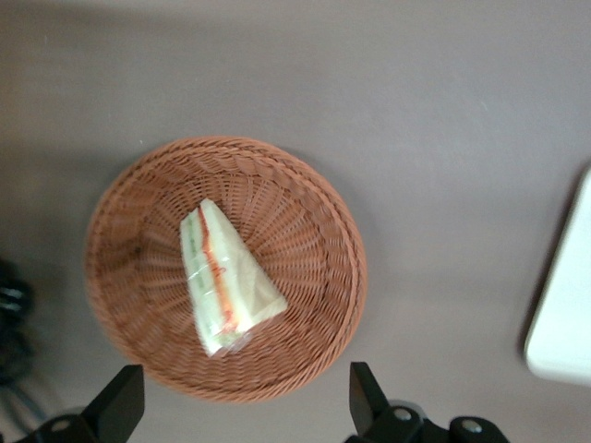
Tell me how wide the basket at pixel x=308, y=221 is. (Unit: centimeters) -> ~28.5 centimeters
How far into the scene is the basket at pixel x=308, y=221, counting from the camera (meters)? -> ~0.394 meters
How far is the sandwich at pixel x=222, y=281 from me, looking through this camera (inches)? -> ~12.7 inches
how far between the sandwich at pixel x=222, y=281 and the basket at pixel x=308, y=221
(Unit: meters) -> ~0.121 meters
